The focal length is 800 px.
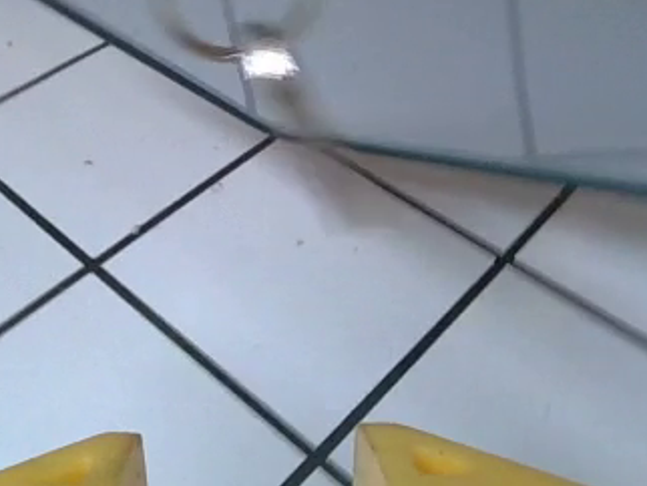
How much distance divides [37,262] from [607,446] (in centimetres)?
18.5

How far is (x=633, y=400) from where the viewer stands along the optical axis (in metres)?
0.249

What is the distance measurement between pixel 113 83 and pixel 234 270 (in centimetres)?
11.7

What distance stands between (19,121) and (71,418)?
0.462ft

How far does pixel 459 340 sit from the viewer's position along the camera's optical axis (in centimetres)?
25.8

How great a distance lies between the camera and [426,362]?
251mm

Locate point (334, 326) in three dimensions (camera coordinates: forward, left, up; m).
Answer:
(0.257, -0.003, -0.026)

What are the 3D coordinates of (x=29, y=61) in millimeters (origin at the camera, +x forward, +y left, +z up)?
(339, 132, 81)

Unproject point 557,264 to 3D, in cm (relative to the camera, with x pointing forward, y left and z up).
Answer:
(28.3, -7.9, -0.7)

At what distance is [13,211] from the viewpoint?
0.913 ft

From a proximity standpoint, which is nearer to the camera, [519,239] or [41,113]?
[519,239]

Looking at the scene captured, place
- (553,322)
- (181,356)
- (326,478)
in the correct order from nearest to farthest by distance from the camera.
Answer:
(326,478), (181,356), (553,322)

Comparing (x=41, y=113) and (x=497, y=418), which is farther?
(x=41, y=113)

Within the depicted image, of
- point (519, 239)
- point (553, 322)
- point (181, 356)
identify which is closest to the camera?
point (181, 356)

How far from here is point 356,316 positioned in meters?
0.261

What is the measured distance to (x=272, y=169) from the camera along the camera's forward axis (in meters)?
0.303

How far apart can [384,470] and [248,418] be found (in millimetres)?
158

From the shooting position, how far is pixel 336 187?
299 mm

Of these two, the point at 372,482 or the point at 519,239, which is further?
the point at 519,239

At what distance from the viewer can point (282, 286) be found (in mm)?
266

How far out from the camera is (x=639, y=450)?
238 mm

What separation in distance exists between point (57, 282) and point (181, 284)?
4.2cm

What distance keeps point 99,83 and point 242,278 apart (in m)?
0.124
